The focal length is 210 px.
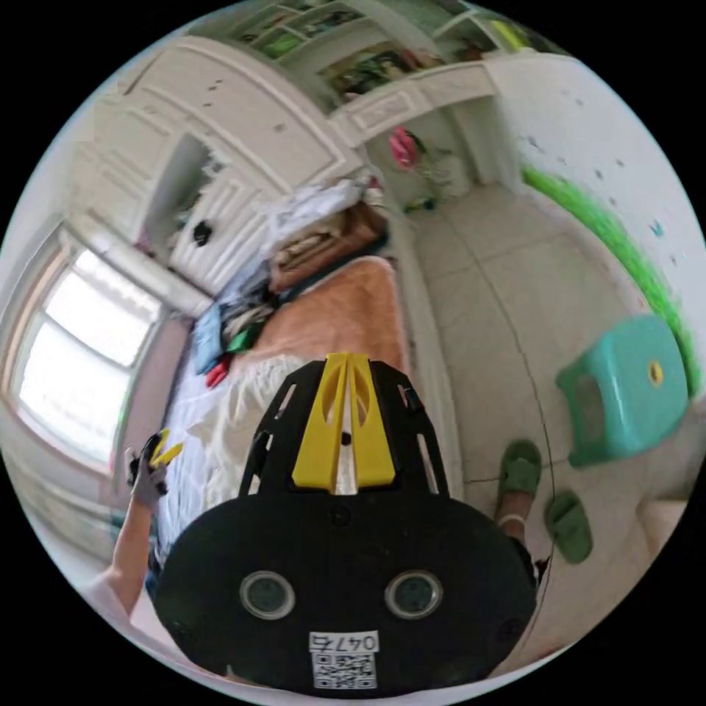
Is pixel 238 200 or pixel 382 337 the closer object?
pixel 382 337

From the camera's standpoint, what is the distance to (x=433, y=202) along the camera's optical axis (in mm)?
1189

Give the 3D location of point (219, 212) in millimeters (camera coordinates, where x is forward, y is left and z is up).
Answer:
(823, 748, 794)

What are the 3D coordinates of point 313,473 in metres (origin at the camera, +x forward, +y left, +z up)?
(0.059, 0.013, -0.037)

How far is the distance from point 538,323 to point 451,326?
1.191 feet

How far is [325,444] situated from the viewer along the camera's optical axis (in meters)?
0.07

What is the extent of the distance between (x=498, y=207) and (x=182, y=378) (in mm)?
2544

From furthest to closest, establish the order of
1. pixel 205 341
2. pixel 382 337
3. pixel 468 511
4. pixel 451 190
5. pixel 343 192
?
pixel 451 190
pixel 205 341
pixel 343 192
pixel 382 337
pixel 468 511

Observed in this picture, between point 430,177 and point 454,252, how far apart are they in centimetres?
69.0

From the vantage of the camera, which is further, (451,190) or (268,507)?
(451,190)

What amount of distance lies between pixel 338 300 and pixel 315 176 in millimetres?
802

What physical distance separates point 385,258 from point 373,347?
0.24 m

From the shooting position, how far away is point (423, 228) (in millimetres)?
1162

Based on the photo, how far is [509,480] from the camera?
411mm

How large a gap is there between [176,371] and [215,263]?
1125mm

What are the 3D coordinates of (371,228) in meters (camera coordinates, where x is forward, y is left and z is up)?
(0.436, -0.040, 0.306)

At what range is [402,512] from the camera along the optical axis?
45 millimetres

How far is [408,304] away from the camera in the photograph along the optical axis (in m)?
0.43

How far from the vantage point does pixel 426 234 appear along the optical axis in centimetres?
111.7

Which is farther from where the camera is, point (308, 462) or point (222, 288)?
point (222, 288)

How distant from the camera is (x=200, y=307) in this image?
1.48 meters

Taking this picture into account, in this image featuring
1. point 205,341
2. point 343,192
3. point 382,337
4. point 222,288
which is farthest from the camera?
point 222,288

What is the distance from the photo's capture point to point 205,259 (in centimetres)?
108.3
